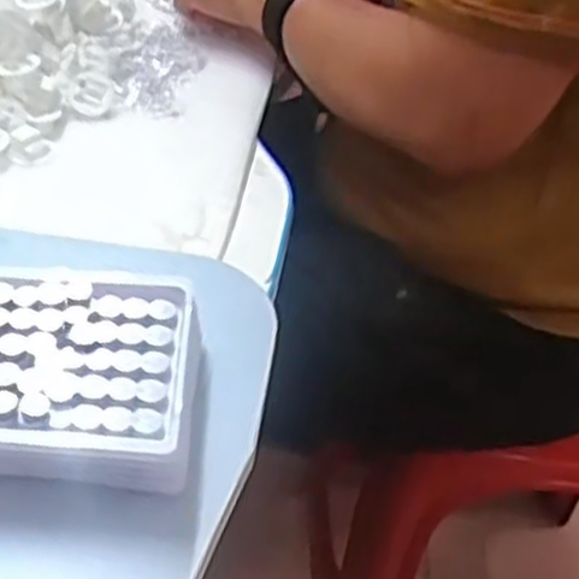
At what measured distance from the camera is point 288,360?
0.763 m

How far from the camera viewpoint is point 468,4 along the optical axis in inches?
21.45

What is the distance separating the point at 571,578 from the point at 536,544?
67 millimetres

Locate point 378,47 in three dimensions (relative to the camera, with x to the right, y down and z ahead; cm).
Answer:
(5.3, -14.7, 60.7)

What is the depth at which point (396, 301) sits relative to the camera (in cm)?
69.5

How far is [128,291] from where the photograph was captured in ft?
1.366

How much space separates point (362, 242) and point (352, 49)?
0.148m

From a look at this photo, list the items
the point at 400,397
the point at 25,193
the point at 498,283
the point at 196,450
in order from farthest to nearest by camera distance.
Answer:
1. the point at 400,397
2. the point at 498,283
3. the point at 25,193
4. the point at 196,450

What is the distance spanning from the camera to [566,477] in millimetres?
824

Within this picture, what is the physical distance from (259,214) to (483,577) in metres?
0.810

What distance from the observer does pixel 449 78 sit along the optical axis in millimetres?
580

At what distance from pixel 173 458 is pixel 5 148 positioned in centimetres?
34.2

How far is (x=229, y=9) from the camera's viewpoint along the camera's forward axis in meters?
0.746

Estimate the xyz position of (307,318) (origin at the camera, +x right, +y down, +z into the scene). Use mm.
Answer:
(13, 22, 726)

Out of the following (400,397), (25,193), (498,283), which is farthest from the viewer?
(400,397)

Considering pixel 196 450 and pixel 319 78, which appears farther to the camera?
pixel 319 78

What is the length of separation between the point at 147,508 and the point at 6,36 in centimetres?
41.3

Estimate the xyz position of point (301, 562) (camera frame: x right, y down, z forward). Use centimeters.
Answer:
(1.2, 29.5, 104.2)

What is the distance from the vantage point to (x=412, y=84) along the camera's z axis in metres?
0.595

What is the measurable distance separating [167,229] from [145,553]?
0.893 ft

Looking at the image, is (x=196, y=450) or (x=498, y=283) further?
(x=498, y=283)

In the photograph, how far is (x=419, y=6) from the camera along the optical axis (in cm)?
58.2
